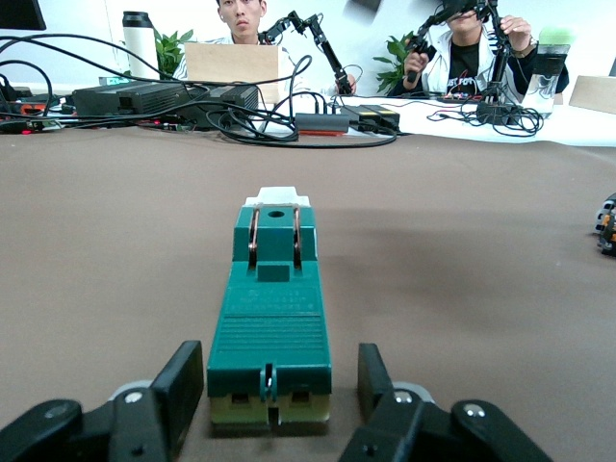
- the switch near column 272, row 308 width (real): 4 centimeters.
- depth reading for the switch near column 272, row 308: 16 centimeters.
